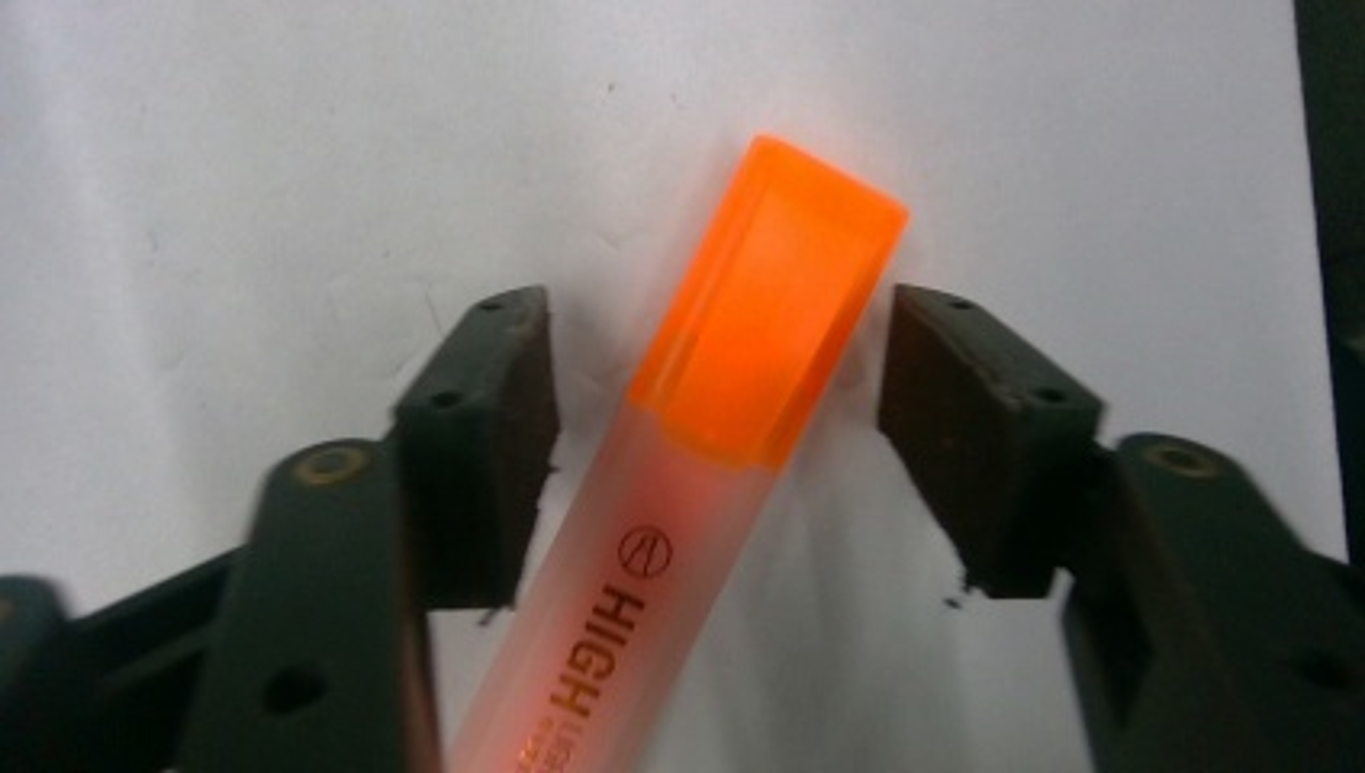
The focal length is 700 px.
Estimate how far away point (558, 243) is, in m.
0.10
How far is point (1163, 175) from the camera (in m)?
0.10
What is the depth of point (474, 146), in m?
0.10
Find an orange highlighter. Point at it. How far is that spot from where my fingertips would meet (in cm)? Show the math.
Where the fingertips would meet: pixel (714, 357), depth ≈ 10.8 cm
Orange highlighter: pixel (742, 359), depth ≈ 9.4 cm
Forward = object depth − fingertip depth = 9.4 − 10.8 = -1.4 cm
Right of the fingertips ≈ 0.3 cm
Down from the fingertips ≈ 0.1 cm
Straight-line distance = √(forward² + right² + down²) = √((-1.4)² + 0.3² + 0.1²) = 1.4 cm
